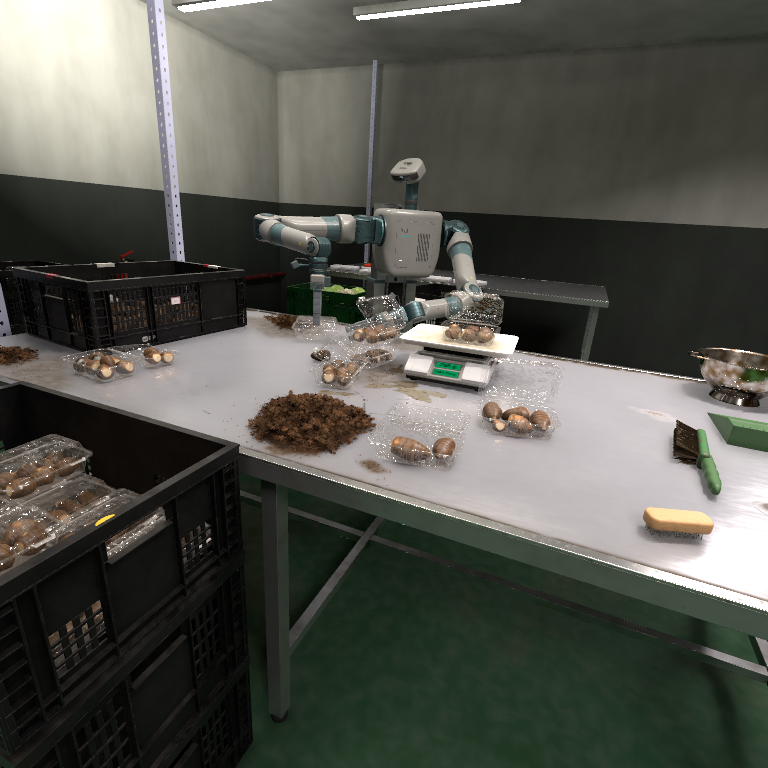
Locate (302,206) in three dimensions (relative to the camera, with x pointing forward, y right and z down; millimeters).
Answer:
(5377, -962, -2096)

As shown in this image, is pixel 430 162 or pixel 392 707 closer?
pixel 392 707

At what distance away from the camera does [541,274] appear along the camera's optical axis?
454.5 centimetres

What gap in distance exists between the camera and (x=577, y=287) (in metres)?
3.91

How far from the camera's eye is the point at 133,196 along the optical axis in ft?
12.32

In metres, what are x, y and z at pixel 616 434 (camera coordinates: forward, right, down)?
(1.054, 0.538, 0.117)

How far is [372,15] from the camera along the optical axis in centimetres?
337.3

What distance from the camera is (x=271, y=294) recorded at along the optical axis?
5678mm

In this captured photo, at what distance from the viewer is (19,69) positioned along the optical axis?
2894 mm

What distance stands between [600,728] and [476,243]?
167.37 inches

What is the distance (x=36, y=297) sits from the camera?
1452 mm

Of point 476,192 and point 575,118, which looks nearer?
point 575,118

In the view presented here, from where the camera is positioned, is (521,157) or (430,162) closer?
(521,157)

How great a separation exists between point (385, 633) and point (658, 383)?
45.98 inches

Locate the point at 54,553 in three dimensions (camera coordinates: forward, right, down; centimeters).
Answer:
(55.0, -39.8, 20.5)

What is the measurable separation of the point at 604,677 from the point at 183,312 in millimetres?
1749

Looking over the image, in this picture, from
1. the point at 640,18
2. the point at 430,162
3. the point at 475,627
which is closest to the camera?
the point at 475,627

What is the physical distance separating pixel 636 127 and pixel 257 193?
149.01 inches

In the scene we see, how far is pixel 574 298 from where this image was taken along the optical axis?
3236 millimetres

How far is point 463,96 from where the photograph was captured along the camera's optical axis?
14.350ft

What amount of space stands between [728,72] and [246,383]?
4.59 metres

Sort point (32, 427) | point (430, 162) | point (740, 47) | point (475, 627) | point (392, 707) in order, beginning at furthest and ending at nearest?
1. point (430, 162)
2. point (740, 47)
3. point (475, 627)
4. point (392, 707)
5. point (32, 427)

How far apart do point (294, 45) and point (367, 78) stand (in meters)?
0.80
